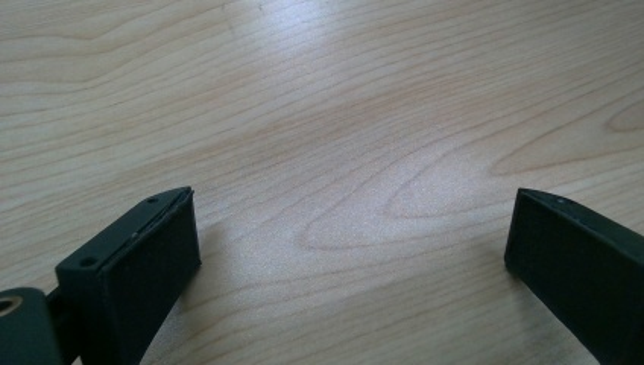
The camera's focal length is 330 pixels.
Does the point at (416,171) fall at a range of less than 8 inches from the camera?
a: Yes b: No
a
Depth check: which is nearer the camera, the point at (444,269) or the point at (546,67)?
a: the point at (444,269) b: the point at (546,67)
a
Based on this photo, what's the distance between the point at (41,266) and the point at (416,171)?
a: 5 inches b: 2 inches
a
